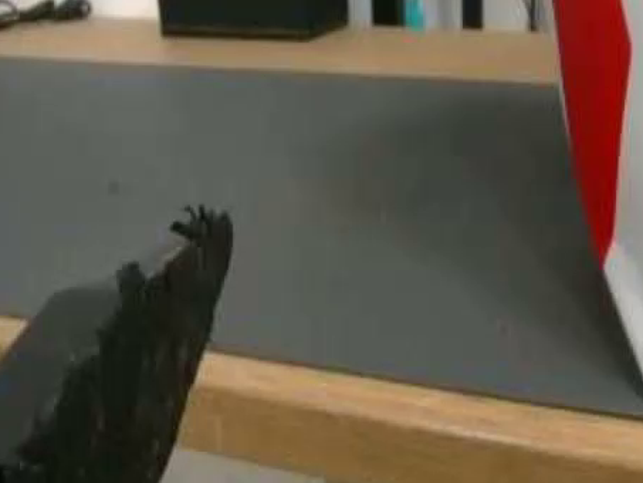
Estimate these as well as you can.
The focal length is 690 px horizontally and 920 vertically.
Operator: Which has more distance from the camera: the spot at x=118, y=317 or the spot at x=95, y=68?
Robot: the spot at x=95, y=68
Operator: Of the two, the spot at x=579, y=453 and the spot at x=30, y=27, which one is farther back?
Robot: the spot at x=30, y=27
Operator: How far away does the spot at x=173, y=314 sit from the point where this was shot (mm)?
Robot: approximately 112 millimetres
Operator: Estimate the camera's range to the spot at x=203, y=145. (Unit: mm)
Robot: approximately 520 millimetres
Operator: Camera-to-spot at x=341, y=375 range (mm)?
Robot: approximately 282 millimetres
